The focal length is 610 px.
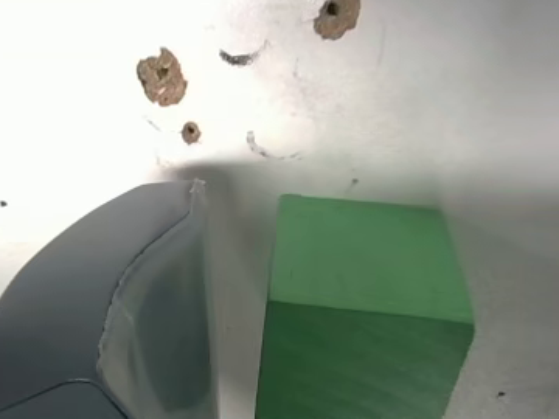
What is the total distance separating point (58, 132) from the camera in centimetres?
14.2

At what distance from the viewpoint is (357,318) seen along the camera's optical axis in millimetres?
114

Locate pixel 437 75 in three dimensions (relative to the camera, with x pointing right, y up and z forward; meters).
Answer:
(0.032, 0.027, 0.131)

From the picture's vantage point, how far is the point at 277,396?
0.125 meters

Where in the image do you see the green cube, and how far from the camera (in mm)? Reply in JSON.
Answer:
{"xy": [365, 312], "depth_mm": 114}

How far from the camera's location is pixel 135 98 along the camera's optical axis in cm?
13.6

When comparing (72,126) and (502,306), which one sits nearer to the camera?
(72,126)

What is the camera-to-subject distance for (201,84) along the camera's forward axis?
13.4 centimetres

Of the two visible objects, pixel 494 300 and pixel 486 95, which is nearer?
pixel 486 95

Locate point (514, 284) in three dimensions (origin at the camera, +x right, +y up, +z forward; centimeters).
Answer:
(5.8, -1.9, 15.9)

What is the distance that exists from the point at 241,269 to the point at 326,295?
0.162 feet

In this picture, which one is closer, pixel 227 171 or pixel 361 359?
pixel 361 359

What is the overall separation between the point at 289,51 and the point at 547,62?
51mm

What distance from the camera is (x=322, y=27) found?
0.417 ft

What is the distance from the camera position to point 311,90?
13.4 cm

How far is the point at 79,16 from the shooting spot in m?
0.127

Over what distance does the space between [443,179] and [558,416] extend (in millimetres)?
89
